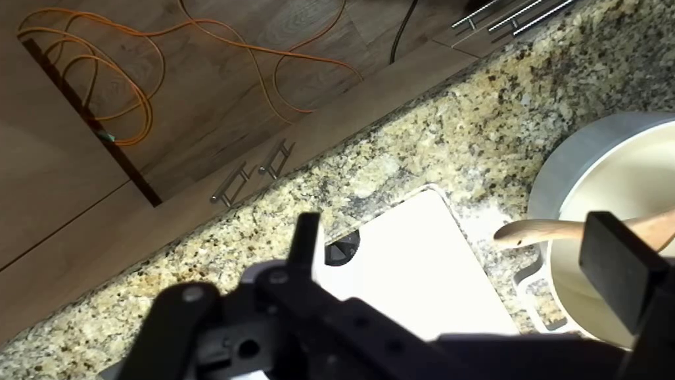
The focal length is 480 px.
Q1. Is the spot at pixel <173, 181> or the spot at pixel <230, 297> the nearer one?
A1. spot at pixel <230, 297>

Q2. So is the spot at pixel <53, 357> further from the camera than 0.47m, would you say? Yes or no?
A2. Yes.

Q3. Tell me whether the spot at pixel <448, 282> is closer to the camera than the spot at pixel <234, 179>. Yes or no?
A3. Yes.

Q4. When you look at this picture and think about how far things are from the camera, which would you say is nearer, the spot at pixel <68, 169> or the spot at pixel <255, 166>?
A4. spot at pixel <255, 166>

